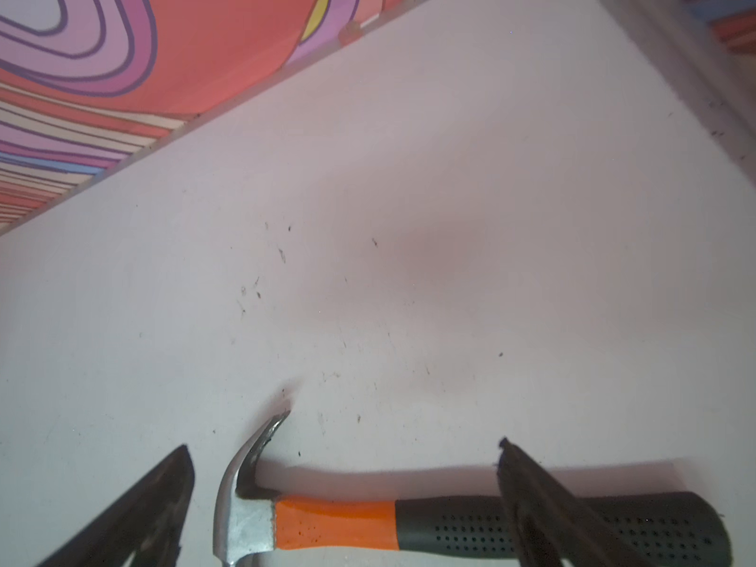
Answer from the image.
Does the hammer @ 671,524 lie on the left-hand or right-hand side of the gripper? right
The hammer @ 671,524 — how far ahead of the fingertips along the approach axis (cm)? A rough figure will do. 2
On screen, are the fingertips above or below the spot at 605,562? above
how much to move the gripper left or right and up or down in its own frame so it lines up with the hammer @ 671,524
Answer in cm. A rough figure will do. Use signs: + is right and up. [14, -6]
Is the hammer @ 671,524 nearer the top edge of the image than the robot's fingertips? no
